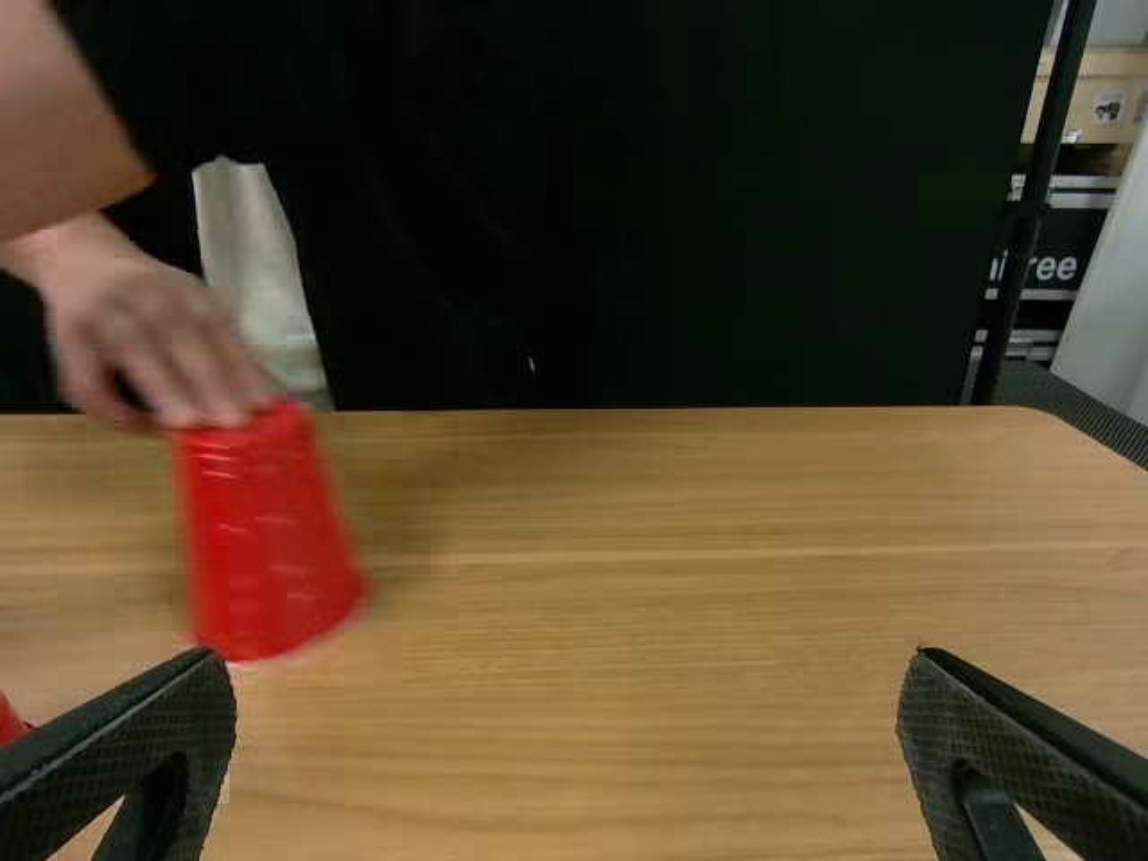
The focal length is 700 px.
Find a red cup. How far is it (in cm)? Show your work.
Pixel: (277, 578)
Opposite edges: (228, 431), (291, 650)
Span in pixels = √((291 - 228)² + (650 - 431)²) = 228 px
True span ≈ 11.7 cm
Distance = focal length · true span / span in pixels = 700 · 11.7 / 228 = 35.9 cm
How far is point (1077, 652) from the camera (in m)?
0.355
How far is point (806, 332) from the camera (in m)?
0.820
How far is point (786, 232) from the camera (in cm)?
77.3
